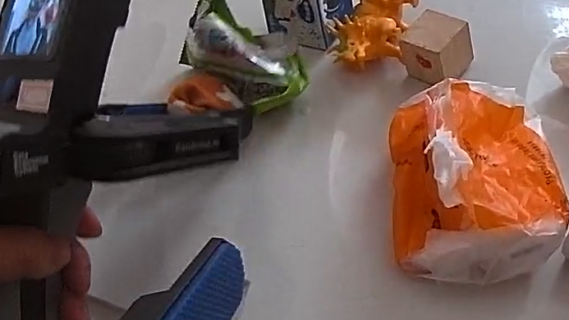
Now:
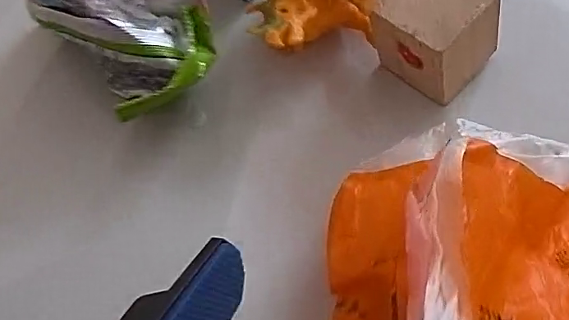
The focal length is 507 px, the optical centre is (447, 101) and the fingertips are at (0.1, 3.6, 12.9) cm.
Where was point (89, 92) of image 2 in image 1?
[232, 104]
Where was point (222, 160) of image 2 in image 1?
[321, 131]
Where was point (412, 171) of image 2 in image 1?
[429, 101]
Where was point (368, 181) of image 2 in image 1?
[407, 110]
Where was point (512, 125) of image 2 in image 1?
[480, 81]
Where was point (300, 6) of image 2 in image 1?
[361, 41]
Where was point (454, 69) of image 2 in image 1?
[449, 65]
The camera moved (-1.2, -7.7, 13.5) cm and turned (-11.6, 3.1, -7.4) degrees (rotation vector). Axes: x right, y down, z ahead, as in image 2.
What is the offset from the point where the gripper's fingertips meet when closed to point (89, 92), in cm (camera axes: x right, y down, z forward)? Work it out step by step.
In image 1: (232, 104)
Lens distortion: noticeable, but triangulation still works here
Corrected for the turn = (232, 104) rotated by (11.6, -3.1, 7.4) degrees = (201, -32)
Disparity in y = -32 - 92 = -124 px
Pixels from centre = -32 - 101 = -133 px
Depth = (focal length * move down - pixels from centre * move ahead) / disparity = (507 * (-7.7) - (-133) * 13.5) / (-124) = (-3903.9 - (-1795.5)) / (-124) = -2108.4 / (-124) = 17.0 cm
Right of the camera: about -14.7 cm
Down from the camera: about -0.4 cm
Offset = (right, down, depth) - fingertips = (-14.7, -0.4, 17.0) - (0.1, 3.6, 12.9) = (-14.8, -4.0, 4.1) cm
Between the fingers? no
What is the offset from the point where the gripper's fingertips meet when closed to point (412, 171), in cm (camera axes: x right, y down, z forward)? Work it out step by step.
In image 1: (429, 101)
Lens distortion: small
Corrected for the turn = (429, 101) rotated by (11.6, -3.1, 7.4) degrees = (408, -7)
Disparity in y = -7 - 171 = -178 px
Pixels from centre = -7 - 101 = -108 px
Depth = (focal length * move down - pixels from centre * move ahead) / disparity = (507 * (-7.7) - (-108) * 13.5) / (-178) = (-3903.9 - (-1458)) / (-178) = -2445.9 / (-178) = 13.7 cm
Right of the camera = (x - centre x) * depth / focal length = (412 - 447) * 13.7 / 507 = -0.9 cm
Down from the camera = (y - centre y) * depth / focal length = (171 - 101) * 13.7 / 507 = 1.9 cm
Offset = (right, down, depth) - fingertips = (-0.9, 1.9, 13.7) - (0.1, 3.6, 12.9) = (-1.0, -1.7, 0.8) cm
Between the fingers? maybe
